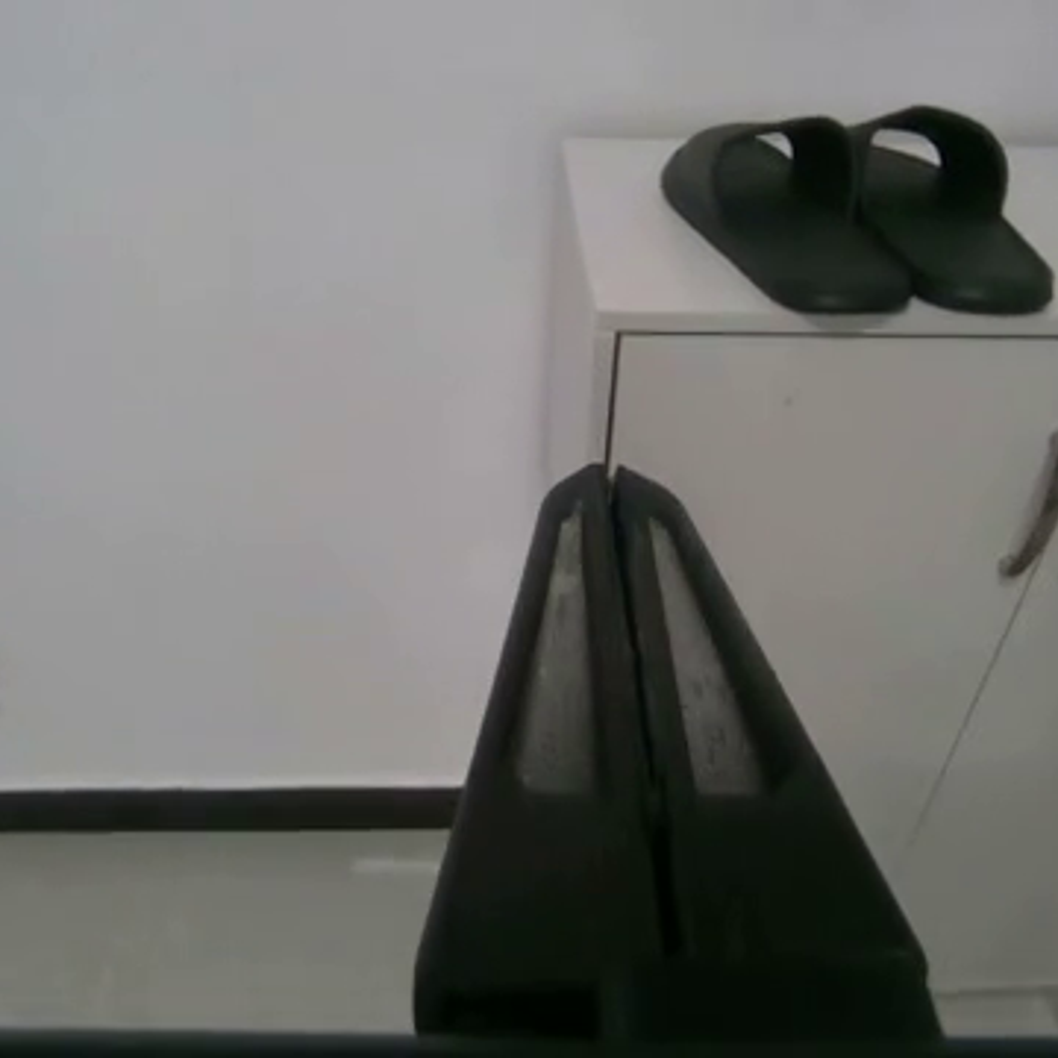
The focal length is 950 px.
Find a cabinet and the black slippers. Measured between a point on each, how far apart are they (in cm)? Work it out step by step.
Cabinet: at (859, 589), depth ≈ 47.5 cm
Black slippers: at (859, 216), depth ≈ 44.4 cm
Difference in the image plane ≈ 17.7 cm
Depth difference = 47.5 - 44.4 = 3.1 cm
Distance = sqrt(difference in the image plane^2 + depth difference^2) = sqrt(17.7^2 + 3.1^2) = 18.0 cm
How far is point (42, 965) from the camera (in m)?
0.846
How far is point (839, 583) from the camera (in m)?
0.470
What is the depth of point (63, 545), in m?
0.737
